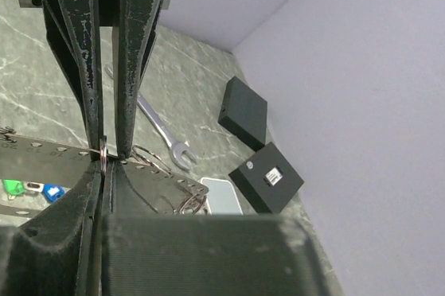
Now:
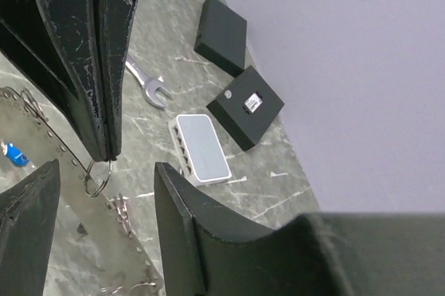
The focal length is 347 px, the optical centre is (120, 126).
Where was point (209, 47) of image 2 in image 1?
[232, 120]
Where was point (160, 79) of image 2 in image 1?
[186, 143]
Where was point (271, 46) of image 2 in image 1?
[290, 126]
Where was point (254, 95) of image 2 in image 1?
[274, 170]
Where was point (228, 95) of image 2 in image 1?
[249, 165]
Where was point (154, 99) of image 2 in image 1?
[180, 160]
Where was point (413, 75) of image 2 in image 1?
[431, 161]
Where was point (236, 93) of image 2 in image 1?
[257, 165]
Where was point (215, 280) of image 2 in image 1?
on the gripper
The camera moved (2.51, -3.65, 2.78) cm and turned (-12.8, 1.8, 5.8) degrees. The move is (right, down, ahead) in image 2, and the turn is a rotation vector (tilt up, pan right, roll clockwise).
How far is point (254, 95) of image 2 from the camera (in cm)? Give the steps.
In image 1: (274, 170)
Lens distortion: small
Without the rotation = (274, 170) rotated by (12.8, -1.8, -5.8) degrees = (261, 77)
Shift in y = 77 - 95 = -18 px
Pixels from centre = 77 - 126 = -49 px
Depth = (focal length · move down - pixels from centre · move ahead) / shift = (347 · (-3.65) - (-49) · 2.78) / (-18) = (-1266.55 - (-136.22)) / (-18) = -1130.33 / (-18) = 62.8 cm
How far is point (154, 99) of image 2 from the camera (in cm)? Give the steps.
In image 1: (180, 160)
Lens distortion: small
Without the rotation = (180, 160) rotated by (12.8, -1.8, -5.8) degrees = (168, 77)
Shift in y = 77 - 99 = -22 px
Pixels from centre = 77 - 126 = -49 px
Depth = (focal length · move down - pixels from centre · move ahead) / shift = (347 · (-3.65) - (-49) · 2.78) / (-22) = (-1266.55 - (-136.22)) / (-22) = -1130.33 / (-22) = 51.4 cm
